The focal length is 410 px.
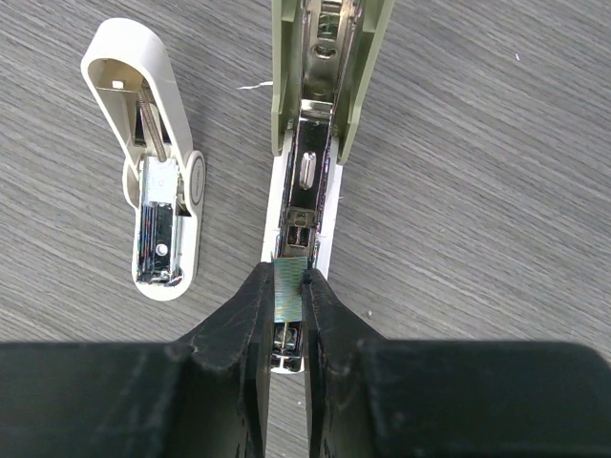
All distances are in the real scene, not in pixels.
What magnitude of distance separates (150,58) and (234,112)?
68 mm

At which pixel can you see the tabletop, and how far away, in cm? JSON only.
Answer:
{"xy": [538, 191], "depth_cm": 19.0}

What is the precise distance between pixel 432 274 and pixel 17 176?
0.197 meters

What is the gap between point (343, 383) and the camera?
45mm

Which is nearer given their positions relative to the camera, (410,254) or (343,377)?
(343,377)

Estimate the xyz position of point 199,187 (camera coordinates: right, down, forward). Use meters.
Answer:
(-0.046, -0.018, 0.177)

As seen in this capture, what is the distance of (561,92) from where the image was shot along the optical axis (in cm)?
18.9

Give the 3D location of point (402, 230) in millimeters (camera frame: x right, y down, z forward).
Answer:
(44, 1, 190)

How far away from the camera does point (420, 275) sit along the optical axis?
19.1cm

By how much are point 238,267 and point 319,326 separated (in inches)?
4.15

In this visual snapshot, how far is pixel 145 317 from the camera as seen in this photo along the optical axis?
189 millimetres

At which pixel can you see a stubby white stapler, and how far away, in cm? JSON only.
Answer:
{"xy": [160, 191], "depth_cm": 16.8}

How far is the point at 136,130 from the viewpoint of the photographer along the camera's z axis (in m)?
0.148

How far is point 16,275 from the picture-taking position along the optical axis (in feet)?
0.616

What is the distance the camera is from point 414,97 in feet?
0.617

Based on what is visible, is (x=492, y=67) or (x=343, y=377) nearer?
(x=343, y=377)

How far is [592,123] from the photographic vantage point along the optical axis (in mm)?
190

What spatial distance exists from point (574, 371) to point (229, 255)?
166mm
